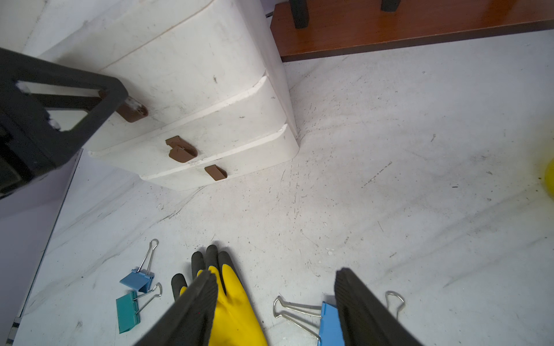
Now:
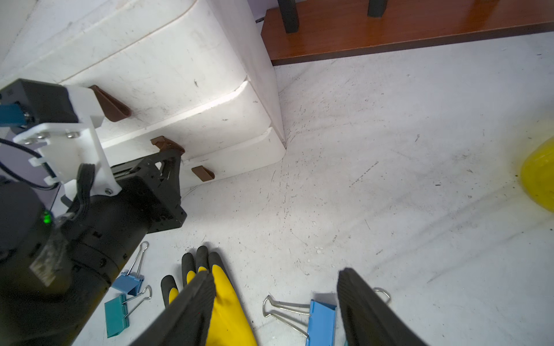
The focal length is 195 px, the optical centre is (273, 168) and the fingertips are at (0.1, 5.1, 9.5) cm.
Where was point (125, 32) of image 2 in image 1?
[147, 26]
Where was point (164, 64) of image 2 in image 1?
[184, 61]
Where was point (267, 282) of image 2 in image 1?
[277, 282]
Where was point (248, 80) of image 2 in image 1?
[267, 75]
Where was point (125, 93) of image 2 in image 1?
[143, 91]
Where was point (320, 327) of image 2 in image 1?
[331, 329]
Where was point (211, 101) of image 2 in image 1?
[230, 97]
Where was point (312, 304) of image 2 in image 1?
[323, 306]
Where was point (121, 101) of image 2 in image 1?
[138, 100]
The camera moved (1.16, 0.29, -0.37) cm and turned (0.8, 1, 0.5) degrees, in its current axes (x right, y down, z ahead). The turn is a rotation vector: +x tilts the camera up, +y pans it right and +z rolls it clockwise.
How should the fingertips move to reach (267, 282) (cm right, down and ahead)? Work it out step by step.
Match in image 1: (277, 282)
Lens distortion: small
With the camera's turn undone = (277, 282) rotated by (-0.8, -1, -0.5) degrees = (275, 286)
Parallax in x = 275 - 267 = 8 px, too small to triangulate
Depth by eye: about 28.0 cm
Right of the camera: about -0.9 cm
Down from the camera: about 15.3 cm
From the fingertips = (right, down, depth) - fingertips = (-0.9, 15.3, 28.0) - (0.1, 5.1, 9.5) = (-1.0, 10.2, 18.5) cm
Between the fingers? no
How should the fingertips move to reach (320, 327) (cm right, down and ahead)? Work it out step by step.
Match in image 1: (331, 329)
Lens distortion: small, but non-square pixels can throw off triangulation
Depth by eye: about 22.8 cm
Right of the camera: about 5.6 cm
Down from the camera: about 17.4 cm
From the fingertips = (right, down, depth) - fingertips = (5.6, 17.4, 22.8) - (0.1, 5.1, 9.5) = (5.5, 12.3, 13.3) cm
Between the fingers? no
